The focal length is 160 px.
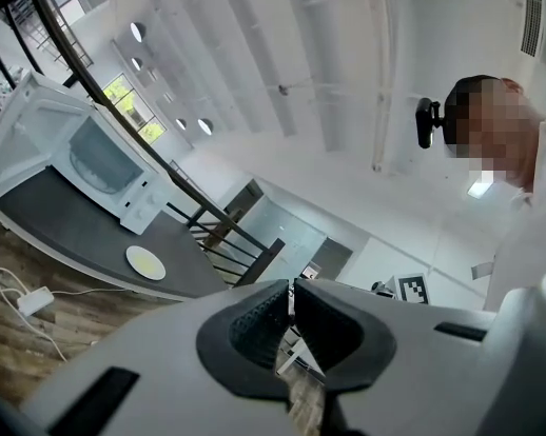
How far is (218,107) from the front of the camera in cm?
449.9

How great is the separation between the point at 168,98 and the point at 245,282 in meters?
6.799

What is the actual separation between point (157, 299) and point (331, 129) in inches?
136.02

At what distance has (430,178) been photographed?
1870 millimetres

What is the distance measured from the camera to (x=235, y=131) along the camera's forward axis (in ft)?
17.098

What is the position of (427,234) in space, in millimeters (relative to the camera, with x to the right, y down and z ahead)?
(2381, 322, 1840)

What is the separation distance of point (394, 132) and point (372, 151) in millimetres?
655

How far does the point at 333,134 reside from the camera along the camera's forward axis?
9.322ft

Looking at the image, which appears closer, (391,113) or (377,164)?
(391,113)

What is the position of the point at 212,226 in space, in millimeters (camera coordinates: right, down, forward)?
(-1357, 213, 3533)

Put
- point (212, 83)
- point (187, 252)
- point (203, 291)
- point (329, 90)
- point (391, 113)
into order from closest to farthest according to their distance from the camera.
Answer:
1. point (203, 291)
2. point (187, 252)
3. point (391, 113)
4. point (329, 90)
5. point (212, 83)

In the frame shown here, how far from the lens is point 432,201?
195.0 cm

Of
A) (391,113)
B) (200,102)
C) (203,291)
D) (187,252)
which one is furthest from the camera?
(200,102)

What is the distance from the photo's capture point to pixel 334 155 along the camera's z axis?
127.22 inches

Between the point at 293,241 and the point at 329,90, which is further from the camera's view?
the point at 293,241

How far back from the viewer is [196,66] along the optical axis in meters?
3.200

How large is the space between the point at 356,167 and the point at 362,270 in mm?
2000

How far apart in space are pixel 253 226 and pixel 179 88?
5.688 m

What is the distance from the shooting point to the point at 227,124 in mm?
5081

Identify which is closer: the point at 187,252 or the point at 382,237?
the point at 187,252

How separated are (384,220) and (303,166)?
6.743 feet

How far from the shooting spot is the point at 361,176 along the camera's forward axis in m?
2.764

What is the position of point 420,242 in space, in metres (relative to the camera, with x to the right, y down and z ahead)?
(2.221, 0.442, 1.860)
